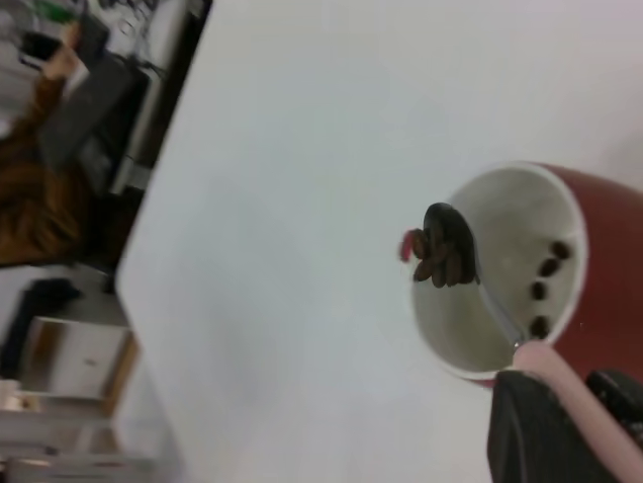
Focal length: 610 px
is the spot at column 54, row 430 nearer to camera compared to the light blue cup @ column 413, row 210 no light blue cup visible
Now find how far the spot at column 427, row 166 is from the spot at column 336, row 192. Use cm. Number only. 9.4
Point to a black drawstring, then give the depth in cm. no black drawstring visible
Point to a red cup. column 609, row 237
